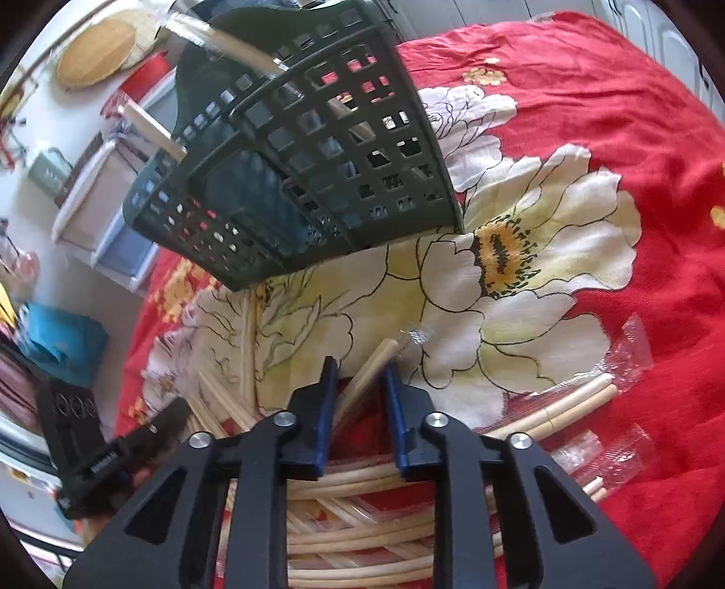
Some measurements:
How far is the spot at (x=341, y=319) from me, looking through this camera in millimetres? 139
the depth at the basket at (x=317, y=158) in millimetres? 103
Checking: how far is the spot at (x=459, y=95) from the basket at (x=317, y=158) in millimetres? 170
Out of the spot at (x=459, y=95) and the spot at (x=347, y=447), which is closer in? spot at (x=347, y=447)
Depth to the spot at (x=502, y=139), please. Answer in millimetres. 138
Would you say the spot at (x=476, y=110) is behind the spot at (x=195, y=331), depth-wise, from the camera's view? No
